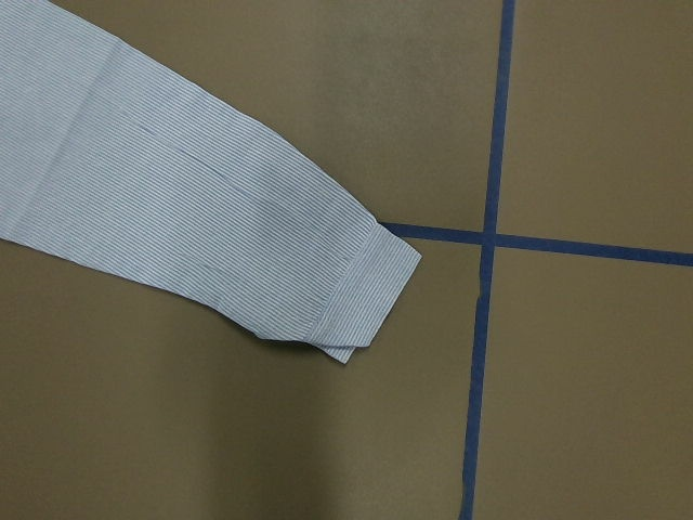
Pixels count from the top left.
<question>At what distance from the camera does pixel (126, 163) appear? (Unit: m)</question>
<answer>0.395 metres</answer>
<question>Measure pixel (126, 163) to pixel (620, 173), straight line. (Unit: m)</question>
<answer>0.389 metres</answer>
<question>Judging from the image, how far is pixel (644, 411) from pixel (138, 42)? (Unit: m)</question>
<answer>0.489 metres</answer>
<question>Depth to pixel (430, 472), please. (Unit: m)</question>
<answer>0.372 metres</answer>
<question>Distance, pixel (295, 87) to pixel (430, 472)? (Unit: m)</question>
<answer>0.315 metres</answer>
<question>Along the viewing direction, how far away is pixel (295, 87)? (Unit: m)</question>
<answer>0.401 metres</answer>
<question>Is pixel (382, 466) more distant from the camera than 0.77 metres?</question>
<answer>no</answer>
